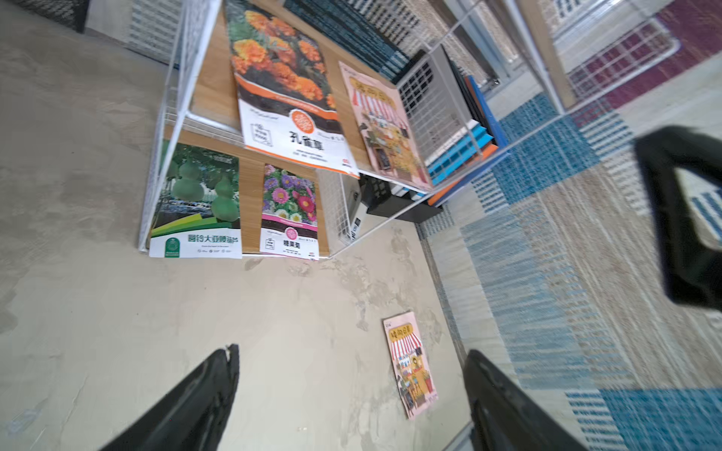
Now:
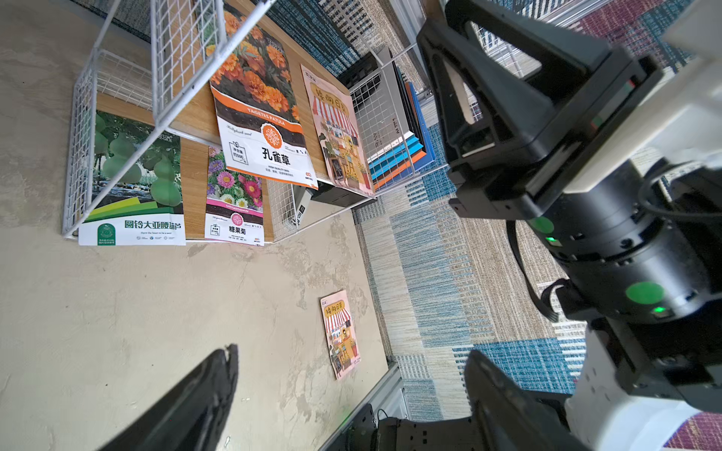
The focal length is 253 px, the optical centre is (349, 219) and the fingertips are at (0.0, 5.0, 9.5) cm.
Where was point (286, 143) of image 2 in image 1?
[319, 129]
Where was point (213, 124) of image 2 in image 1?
[235, 108]
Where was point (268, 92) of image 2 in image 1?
[300, 82]
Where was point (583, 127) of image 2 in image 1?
out of view
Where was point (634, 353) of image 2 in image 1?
out of view
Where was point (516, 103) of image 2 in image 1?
out of view
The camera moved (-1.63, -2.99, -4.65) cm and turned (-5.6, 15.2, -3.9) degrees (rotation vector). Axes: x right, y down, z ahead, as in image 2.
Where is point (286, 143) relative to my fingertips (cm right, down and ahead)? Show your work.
In image 1: (319, 129)
Lens distortion: small
Without the rotation = (319, 129) rotated by (5.6, -15.2, 3.9) degrees = (252, 88)
Parallax in y = 88 - 143 = -55 px
Pixels from centre = 88 - 219 = -131 px
Depth = (focal length * move down - pixels from centre * move ahead) / parallax = (253 * (-2.99) - (-131) * (-4.65)) / (-55) = (-756.47 - 609.15) / (-55) = -1365.62 / (-55) = 24.8 cm
Right of the camera ~ -6.1 cm
Down from the camera ~ -7.0 cm
Offset = (right, down, depth) - fingertips = (-6.1, -7.0, 24.8) - (0.0, 5.0, 9.5) = (-6.1, -12.0, 15.3) cm
Would closing now pinch that exact spot? no
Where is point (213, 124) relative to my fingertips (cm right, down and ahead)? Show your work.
In image 1: (235, 108)
Lens distortion: small
Without the rotation = (235, 108) rotated by (5.6, -15.2, 3.9) degrees = (142, 41)
Parallax in y = 41 - 124 = -83 px
Pixels from centre = 41 - 219 = -178 px
Depth = (focal length * move down - pixels from centre * move ahead) / parallax = (253 * (-2.99) - (-178) * (-4.65)) / (-83) = (-756.47 - 827.7) / (-83) = -1584.17 / (-83) = 19.1 cm
Right of the camera ~ -10.3 cm
Down from the camera ~ -6.7 cm
Offset = (right, down, depth) - fingertips = (-10.3, -6.7, 19.1) - (0.0, 5.0, 9.5) = (-10.3, -11.7, 9.6) cm
Would closing now pinch that exact spot? no
